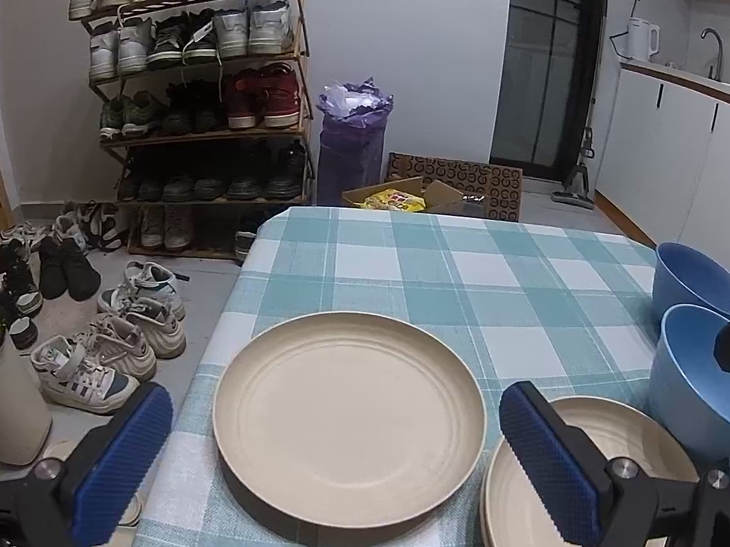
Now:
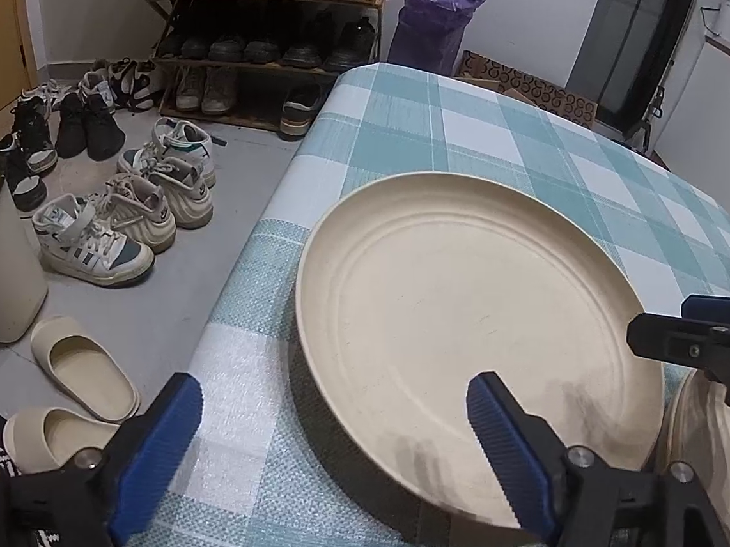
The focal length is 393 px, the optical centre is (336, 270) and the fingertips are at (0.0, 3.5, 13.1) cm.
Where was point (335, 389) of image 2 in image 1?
[241, 467]
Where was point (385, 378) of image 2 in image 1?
[274, 454]
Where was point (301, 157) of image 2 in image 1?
[224, 313]
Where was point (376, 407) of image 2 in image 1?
[271, 472]
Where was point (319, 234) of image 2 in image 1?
[227, 373]
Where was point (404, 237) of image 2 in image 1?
[292, 363]
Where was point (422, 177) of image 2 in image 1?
[304, 320]
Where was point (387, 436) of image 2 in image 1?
[272, 485]
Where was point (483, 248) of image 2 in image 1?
[352, 361]
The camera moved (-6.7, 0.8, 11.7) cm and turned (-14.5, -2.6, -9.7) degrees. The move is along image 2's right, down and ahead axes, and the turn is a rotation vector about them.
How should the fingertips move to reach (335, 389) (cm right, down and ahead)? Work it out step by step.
In image 1: (241, 467)
Lens distortion: too large to triangulate
Depth ≈ 13.6 cm
Right of the camera ≈ 0.0 cm
Down from the camera ≈ 4.3 cm
Offset = (right, down, depth) - fingertips = (0.0, 4.3, 13.6) - (0.0, 3.5, 13.1) = (0.0, 0.8, 0.5) cm
Between the fingers? yes
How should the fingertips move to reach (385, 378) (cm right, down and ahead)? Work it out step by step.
In image 1: (274, 454)
Lens distortion: too large to triangulate
Depth ≈ 15.5 cm
Right of the camera ≈ 2.0 cm
Down from the camera ≈ 4.4 cm
Offset = (right, down, depth) - fingertips = (2.0, 4.4, 15.5) - (0.0, 3.5, 13.1) = (2.0, 0.9, 2.4) cm
Between the fingers? no
